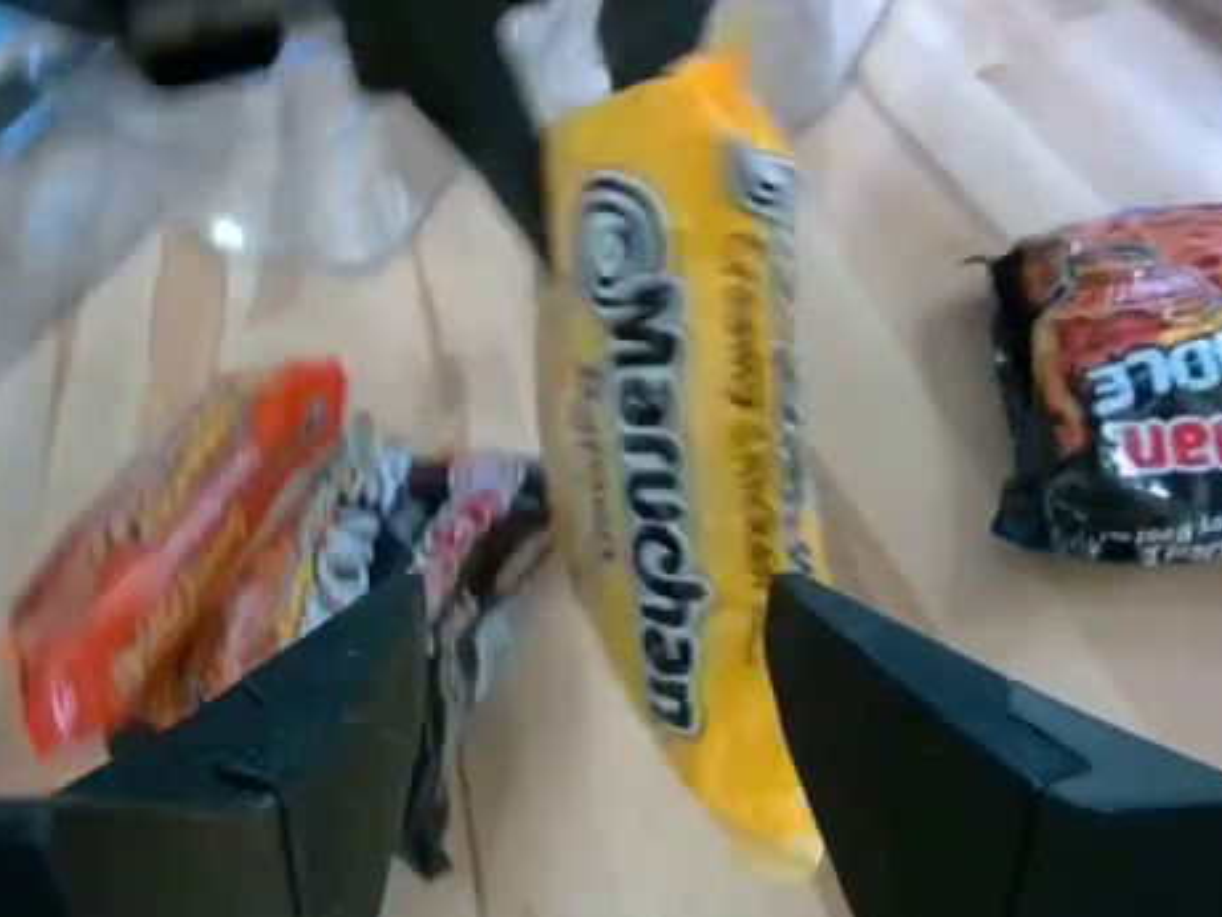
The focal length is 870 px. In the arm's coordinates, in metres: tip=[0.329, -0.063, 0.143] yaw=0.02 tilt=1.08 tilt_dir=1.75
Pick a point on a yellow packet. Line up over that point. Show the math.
Yellow packet: at (673, 453)
Spot straight below the gripper: (738, 909)
Gap right in the image ≈ 0.009 m, ignoring height (the point only appears left of the landing spot because of the viewpoint)
Gap up in the image ≈ 0.041 m
Image right, in the arm's axes = (cos(yaw), sin(yaw)) = (cos(0.02), sin(0.02)) = (1.000, 0.020)
Image up, in the arm's axes = (-sin(yaw), cos(yaw)) = (-0.020, 1.000)
Move = gap right × image right + gap up × image up = 0.009 × (1.000, 0.020) + 0.041 × (-0.020, 1.000) = (0.008, 0.041) m
Target = tip + move = (0.329, -0.063) + (0.008, 0.041) = (0.337, -0.022) m
Distance to move = √(0.008² + 0.041²) = 0.042 m
Lined up before the move (within 0.02 m)? 0.042 ≥ 0.02, so no
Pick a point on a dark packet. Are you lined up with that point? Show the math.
Dark packet: at (1204, 376)
Spot straight below the gripper: (738, 909)
Gap right in the image ≈ 0.137 m
Gap up in the image ≈ 0.105 m
Image right, in the arm's axes = (cos(yaw), sin(yaw)) = (cos(0.02), sin(0.02)) = (1.000, 0.020)
Image up, in the arm's axes = (-sin(yaw), cos(yaw)) = (-0.020, 1.000)
Move = gap right × image right + gap up × image up = 0.137 × (1.000, 0.020) + 0.105 × (-0.020, 1.000) = (0.135, 0.108) m
Target = tip + move = (0.329, -0.063) + (0.135, 0.108) = (0.464, 0.045) m
Distance to move = √(0.135² + 0.108²) = 0.173 m
Lined up (within 0.02 m)? 0.173 ≥ 0.02, so no
